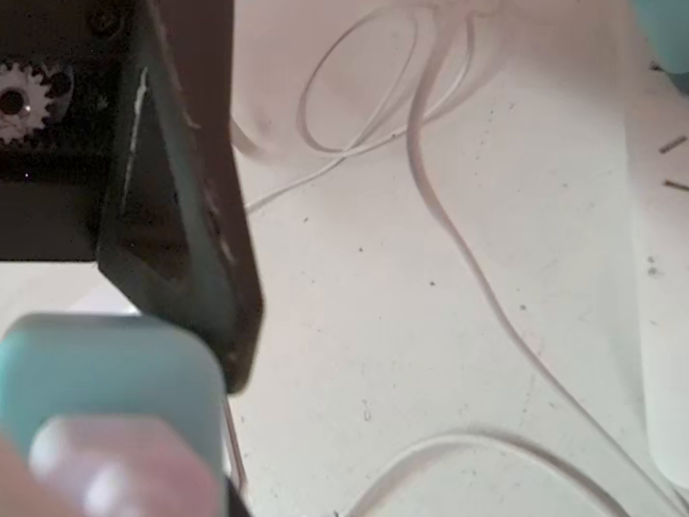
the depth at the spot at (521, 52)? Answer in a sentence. In this image, the depth of the spot at (521, 52) is roughly 34.0 cm.
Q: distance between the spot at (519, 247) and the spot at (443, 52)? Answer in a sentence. The spot at (443, 52) lies at a distance from the spot at (519, 247) of about 10.5 cm.
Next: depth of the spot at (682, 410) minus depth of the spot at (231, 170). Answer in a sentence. The depth of the spot at (682, 410) exceeds that of the spot at (231, 170) by 11.8 cm.
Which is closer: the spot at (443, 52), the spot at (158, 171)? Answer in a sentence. Weighing the spot at (443, 52) against the spot at (158, 171) for camera distance, the nearer is the spot at (158, 171).
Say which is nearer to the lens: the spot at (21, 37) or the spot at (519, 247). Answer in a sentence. Looking at the spot at (21, 37) and the spot at (519, 247), what sits nearer the lens is the spot at (21, 37).
